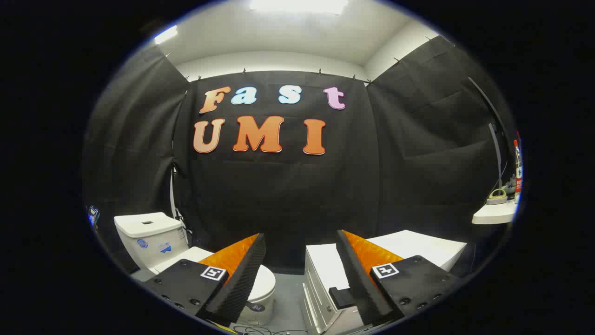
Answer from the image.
closer: the white drawer cabinet near column 325, row 279 or the spot at pixel column 192, row 149:
the white drawer cabinet near column 325, row 279
closer: the spot at pixel column 375, row 73 or the spot at pixel column 370, row 178:
the spot at pixel column 370, row 178
the spot at pixel column 249, row 127 depth value:
1122 mm
distance the spot at pixel column 337, row 217 to the white drawer cabinet near column 325, row 279:
941 mm
depth at the spot at pixel column 337, row 217:
1177 mm
